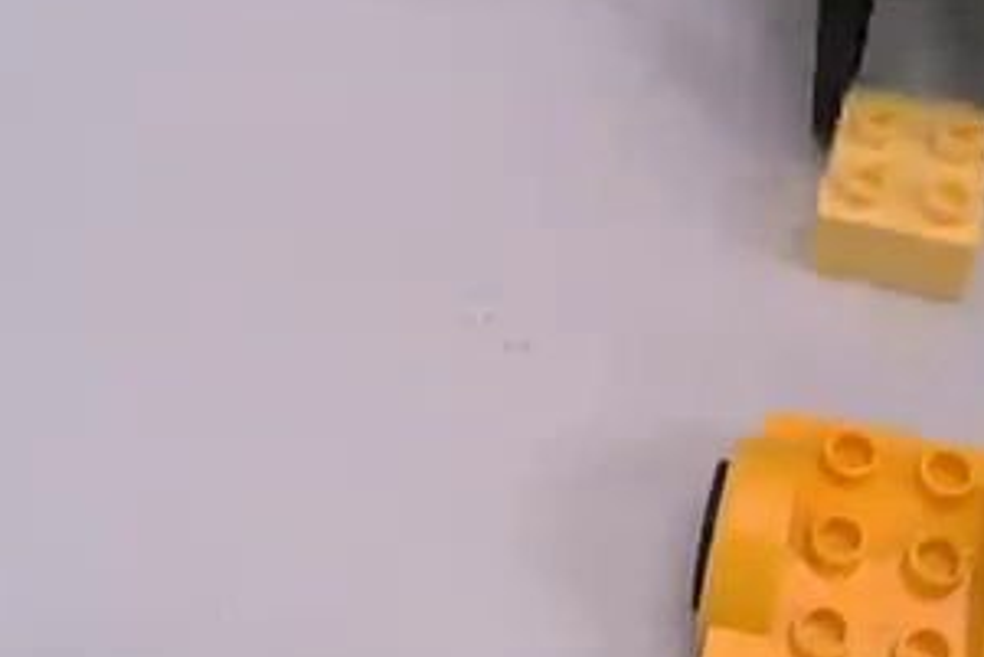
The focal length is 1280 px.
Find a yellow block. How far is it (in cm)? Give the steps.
Position in the image: (910, 168)
Opposite edges: (885, 287), (925, 101)
Size in pixels = sqrt((925 - 885)**2 + (287 - 101)**2) = 190 px
Physical size ~ 4.0 cm
Depth = focal length * physical size / size in pixels = 1280 * 4.0 / 190 = 26.9 cm
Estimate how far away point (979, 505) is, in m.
0.211
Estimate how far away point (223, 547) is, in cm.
23.2
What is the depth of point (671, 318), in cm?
25.9
